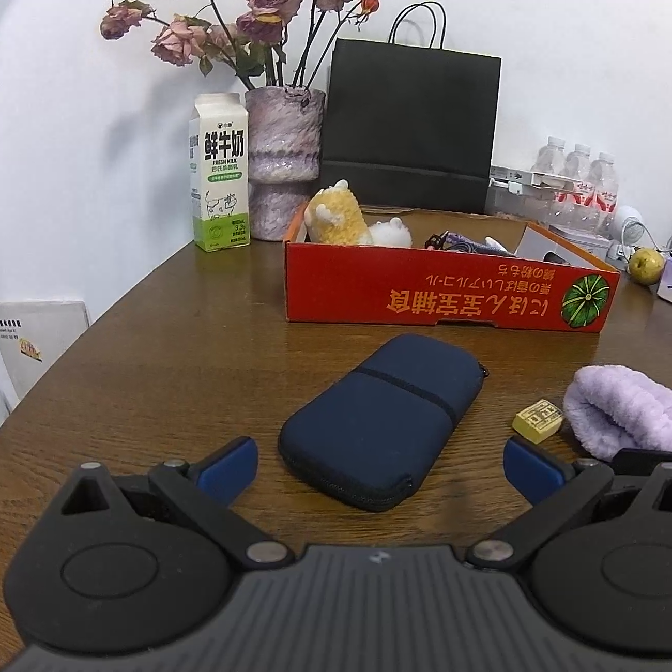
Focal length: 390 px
Question: What depth does the camera see the blue pouch near (367, 442) at?
Answer: 173 millimetres.

Question: How much is the width of the blue pouch near (367, 442)?
Answer: 67 millimetres.

Question: Is the milk carton near (217, 141) or the cardboard box near (332, 283) the nearer one?
Answer: The cardboard box.

Question: If I'm looking through this camera, how far away is the green pumpkin near (585, 300)?
Answer: 343 millimetres.

